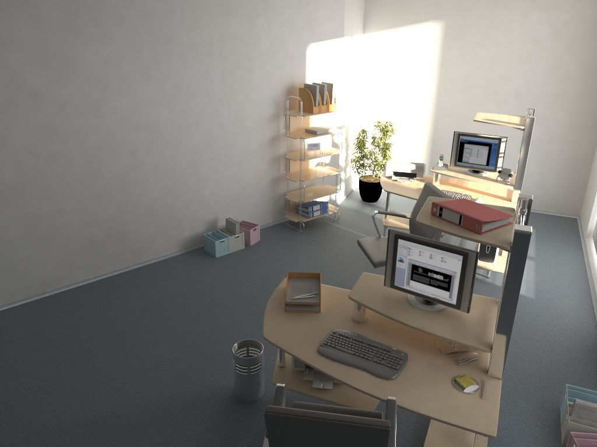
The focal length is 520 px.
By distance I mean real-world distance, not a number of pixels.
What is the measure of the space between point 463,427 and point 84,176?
3.81 metres

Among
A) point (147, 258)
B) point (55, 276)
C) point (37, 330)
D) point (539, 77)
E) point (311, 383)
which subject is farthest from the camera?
point (539, 77)

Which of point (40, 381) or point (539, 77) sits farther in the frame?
point (539, 77)

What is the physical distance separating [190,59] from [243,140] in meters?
1.06

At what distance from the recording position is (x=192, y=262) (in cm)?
542

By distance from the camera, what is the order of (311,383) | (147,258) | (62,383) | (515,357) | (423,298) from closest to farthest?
(423,298) → (311,383) → (62,383) → (515,357) → (147,258)

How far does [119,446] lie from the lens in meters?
3.17

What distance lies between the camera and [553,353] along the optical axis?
4.04 meters

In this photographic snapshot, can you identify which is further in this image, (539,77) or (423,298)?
(539,77)

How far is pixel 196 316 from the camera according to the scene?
448 cm

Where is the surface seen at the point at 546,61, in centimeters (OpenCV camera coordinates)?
(295, -193, 614)

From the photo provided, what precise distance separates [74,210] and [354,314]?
9.69ft

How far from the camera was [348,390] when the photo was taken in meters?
3.23

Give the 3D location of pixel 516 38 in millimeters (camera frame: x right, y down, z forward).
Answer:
(2601, -2218, 6176)

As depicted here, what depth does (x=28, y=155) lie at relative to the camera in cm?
433

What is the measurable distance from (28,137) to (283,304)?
2.66 meters

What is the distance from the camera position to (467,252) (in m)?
2.75

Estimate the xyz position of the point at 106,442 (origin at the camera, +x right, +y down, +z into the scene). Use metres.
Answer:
(-1.18, 1.36, 3.20)

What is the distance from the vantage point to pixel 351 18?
250 inches

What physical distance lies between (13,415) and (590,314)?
4615 mm

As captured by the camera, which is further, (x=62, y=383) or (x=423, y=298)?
(x=62, y=383)

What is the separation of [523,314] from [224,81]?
11.9 ft

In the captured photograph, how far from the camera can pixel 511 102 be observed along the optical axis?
21.2ft
